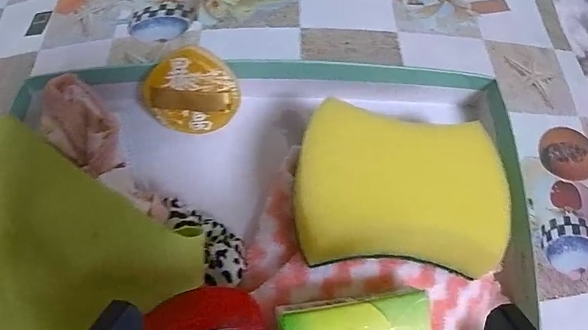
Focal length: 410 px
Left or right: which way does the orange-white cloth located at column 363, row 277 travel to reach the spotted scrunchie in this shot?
Left

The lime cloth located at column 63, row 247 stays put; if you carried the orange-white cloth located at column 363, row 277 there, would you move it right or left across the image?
Left

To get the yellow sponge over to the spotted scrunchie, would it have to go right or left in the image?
Left

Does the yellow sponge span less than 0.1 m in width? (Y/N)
Y

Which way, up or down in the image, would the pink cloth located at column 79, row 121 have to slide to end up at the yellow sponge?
Down

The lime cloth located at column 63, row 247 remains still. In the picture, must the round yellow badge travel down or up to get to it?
Down

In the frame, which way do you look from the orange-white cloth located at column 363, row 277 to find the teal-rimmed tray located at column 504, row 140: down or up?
Up

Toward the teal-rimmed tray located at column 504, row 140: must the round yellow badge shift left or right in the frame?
Right

